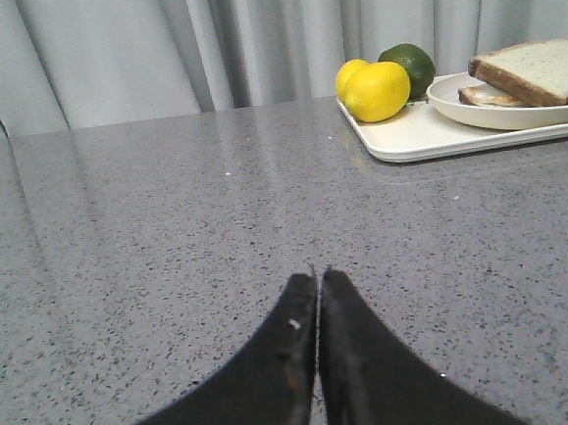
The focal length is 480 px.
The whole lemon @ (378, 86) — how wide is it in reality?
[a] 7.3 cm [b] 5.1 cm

a

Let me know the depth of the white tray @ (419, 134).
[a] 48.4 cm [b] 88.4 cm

a

